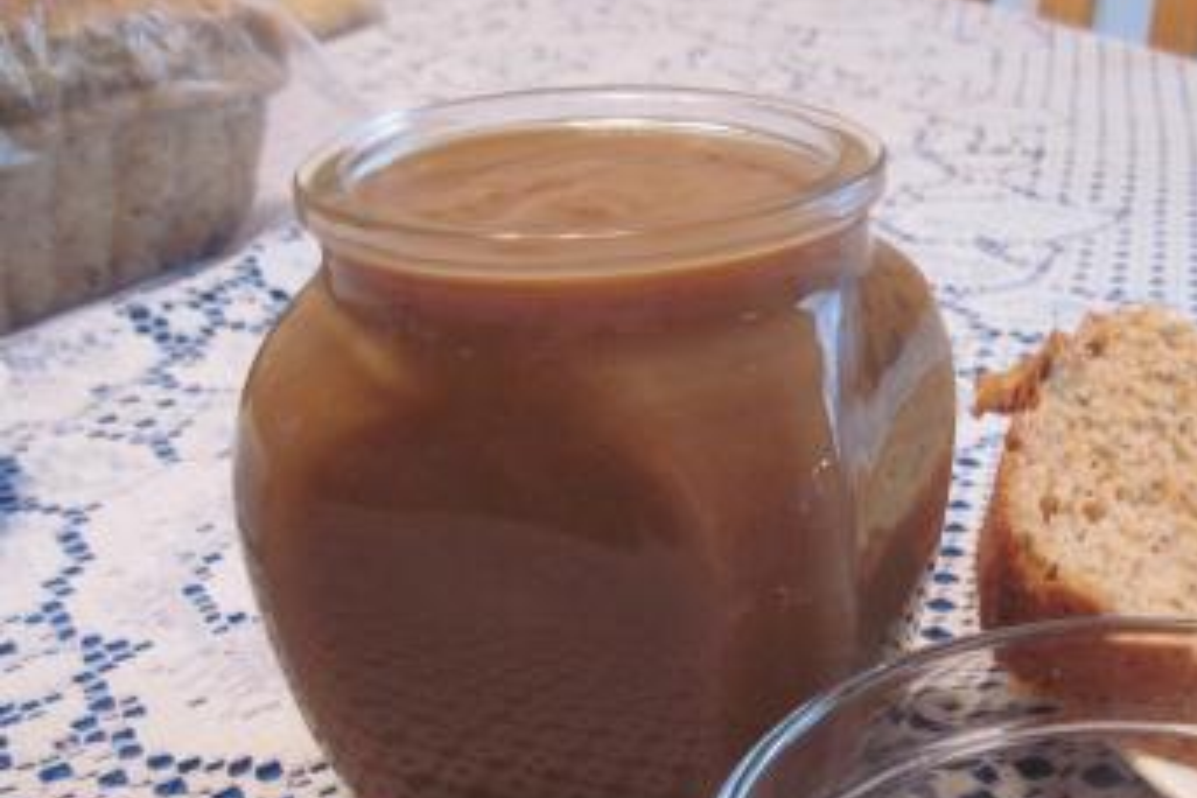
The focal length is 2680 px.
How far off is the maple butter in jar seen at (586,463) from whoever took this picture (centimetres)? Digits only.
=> 35.2
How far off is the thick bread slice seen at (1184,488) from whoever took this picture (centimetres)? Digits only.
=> 48.7
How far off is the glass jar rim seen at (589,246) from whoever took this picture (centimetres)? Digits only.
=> 34.7
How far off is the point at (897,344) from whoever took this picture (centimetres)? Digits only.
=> 38.7
